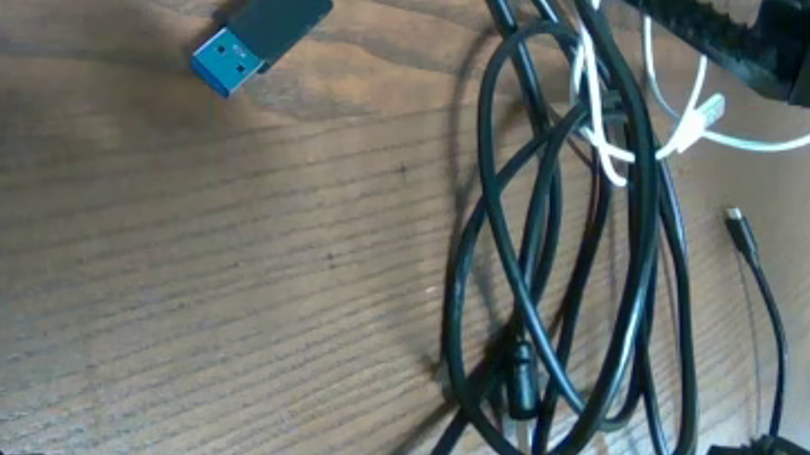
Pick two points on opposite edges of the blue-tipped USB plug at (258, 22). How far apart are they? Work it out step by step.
Physical span ~ 1.4 cm
Edges: (243, 8), (286, 50)
Span in the image = sqrt((286 - 243)**2 + (50 - 8)**2) = 60 px
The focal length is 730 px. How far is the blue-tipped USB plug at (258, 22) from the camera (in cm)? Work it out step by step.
Distance from the camera = focal length * physical span / span in the image = 730 * 1.4 / 60 = 17.0 cm
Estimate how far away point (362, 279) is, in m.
0.20
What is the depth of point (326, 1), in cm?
19.1
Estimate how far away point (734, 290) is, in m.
0.38
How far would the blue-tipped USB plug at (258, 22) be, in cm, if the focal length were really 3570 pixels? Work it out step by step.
Distance from the camera = focal length * physical span / span in the image = 3570 * 1.4 / 60 = 83.3 cm
